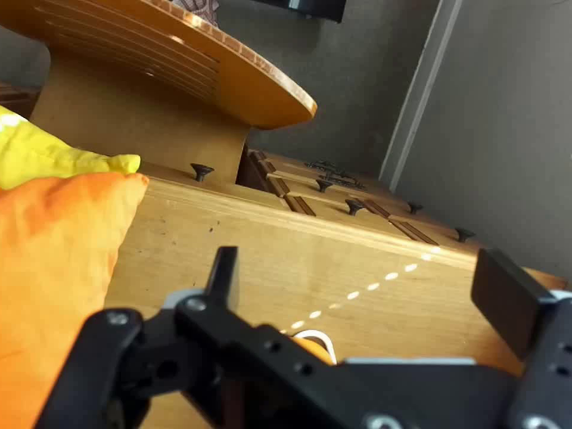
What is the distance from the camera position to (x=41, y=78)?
3.588ft

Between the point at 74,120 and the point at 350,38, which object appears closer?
the point at 74,120

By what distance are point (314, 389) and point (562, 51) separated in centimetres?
88.3

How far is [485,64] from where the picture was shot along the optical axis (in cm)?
96.3

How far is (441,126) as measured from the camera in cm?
107.2

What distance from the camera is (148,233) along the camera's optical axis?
477 mm

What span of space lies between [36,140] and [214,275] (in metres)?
0.381

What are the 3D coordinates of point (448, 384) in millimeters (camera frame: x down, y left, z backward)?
(35, -33, -90)

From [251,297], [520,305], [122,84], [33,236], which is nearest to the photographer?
[520,305]

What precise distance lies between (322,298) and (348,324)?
0.054 m

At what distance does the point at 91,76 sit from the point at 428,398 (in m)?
0.797

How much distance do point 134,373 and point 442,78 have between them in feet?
3.831

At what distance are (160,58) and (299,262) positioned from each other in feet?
0.979

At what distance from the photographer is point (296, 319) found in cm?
54.7

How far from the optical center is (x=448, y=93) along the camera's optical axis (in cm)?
107.4

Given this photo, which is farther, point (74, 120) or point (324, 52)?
point (324, 52)

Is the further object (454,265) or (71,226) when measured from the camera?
(454,265)

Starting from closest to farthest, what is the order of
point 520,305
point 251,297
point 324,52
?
1. point 520,305
2. point 251,297
3. point 324,52

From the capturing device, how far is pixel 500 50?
925 millimetres

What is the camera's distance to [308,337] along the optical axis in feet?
1.822

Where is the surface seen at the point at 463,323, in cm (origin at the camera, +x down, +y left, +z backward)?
(14.6, -23.8, -59.6)

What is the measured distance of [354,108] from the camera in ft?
4.108

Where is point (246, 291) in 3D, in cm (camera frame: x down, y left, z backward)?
(9.2, 4.7, -52.1)
